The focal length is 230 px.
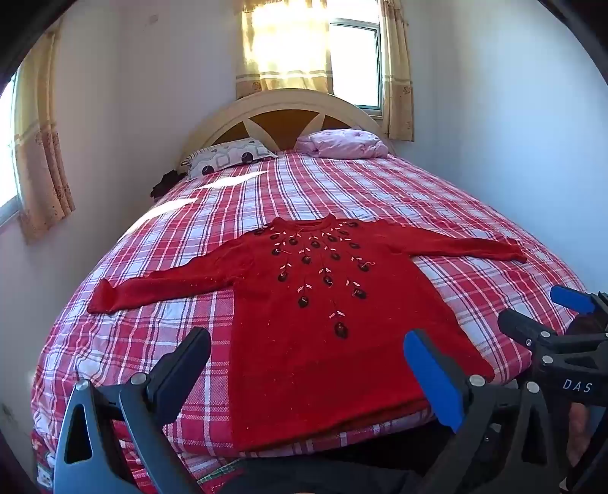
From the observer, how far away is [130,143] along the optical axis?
146.0 centimetres

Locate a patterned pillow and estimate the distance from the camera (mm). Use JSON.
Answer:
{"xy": [228, 156], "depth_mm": 1316}

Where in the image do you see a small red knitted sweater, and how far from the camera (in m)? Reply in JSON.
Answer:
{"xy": [323, 315], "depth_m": 0.357}

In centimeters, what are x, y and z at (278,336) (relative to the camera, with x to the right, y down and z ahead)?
(-4.0, 10.8, 32.9)

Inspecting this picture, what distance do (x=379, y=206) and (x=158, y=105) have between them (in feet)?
6.523

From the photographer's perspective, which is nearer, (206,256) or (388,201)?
(206,256)

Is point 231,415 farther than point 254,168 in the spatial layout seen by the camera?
No

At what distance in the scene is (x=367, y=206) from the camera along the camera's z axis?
28.76 inches

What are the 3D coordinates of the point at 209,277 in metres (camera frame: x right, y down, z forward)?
(-0.197, 0.030, 0.445)

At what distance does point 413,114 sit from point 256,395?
89.14 inches

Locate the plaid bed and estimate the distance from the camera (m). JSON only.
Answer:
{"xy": [380, 190], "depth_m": 0.856}

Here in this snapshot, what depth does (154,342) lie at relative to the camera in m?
0.315

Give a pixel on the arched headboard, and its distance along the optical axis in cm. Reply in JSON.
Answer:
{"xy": [281, 110], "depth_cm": 155.7}

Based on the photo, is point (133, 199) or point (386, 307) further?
point (133, 199)

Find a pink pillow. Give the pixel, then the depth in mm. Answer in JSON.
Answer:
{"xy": [346, 143], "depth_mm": 1383}

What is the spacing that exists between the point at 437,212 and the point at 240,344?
722 mm

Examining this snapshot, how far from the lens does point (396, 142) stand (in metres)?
1.813

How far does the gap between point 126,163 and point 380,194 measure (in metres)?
2.047

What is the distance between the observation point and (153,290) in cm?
40.3

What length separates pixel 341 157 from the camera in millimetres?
1370

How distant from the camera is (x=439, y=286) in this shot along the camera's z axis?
0.385 metres

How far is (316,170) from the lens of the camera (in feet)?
3.785
